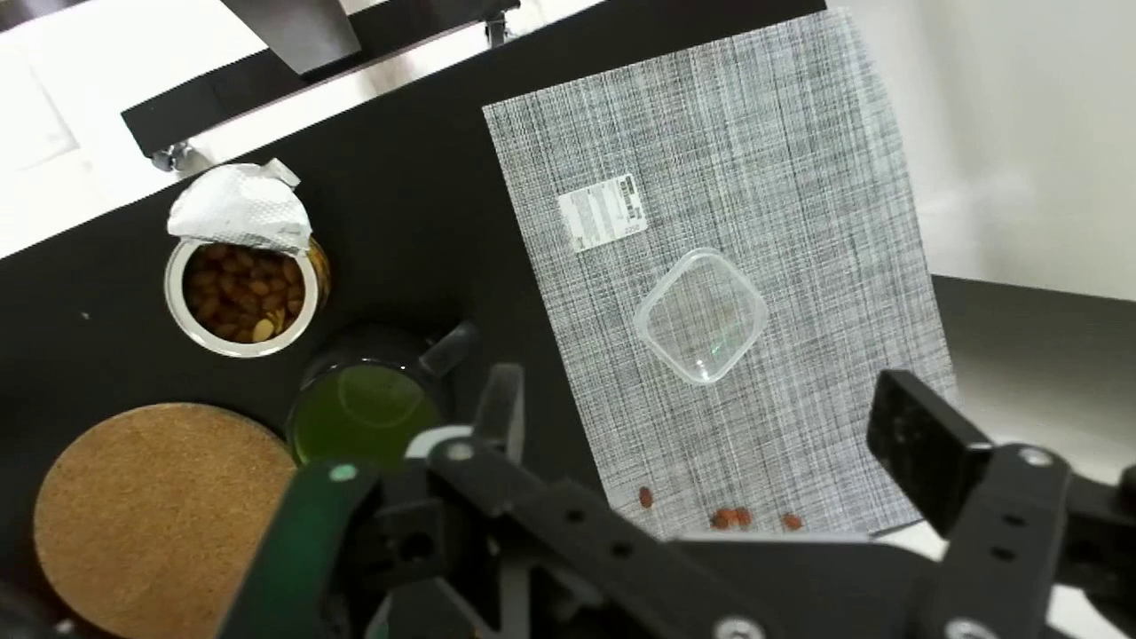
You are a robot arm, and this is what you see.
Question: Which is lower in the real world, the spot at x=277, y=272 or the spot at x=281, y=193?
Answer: the spot at x=277, y=272

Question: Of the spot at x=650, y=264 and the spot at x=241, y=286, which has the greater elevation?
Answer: the spot at x=241, y=286

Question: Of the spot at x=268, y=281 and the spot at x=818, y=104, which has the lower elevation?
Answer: the spot at x=818, y=104

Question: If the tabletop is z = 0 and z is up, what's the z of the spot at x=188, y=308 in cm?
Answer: 5.2 cm

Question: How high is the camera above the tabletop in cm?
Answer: 49.4 cm

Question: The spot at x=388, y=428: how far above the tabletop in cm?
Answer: 10.9 cm

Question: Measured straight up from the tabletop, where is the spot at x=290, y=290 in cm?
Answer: 3.7 cm

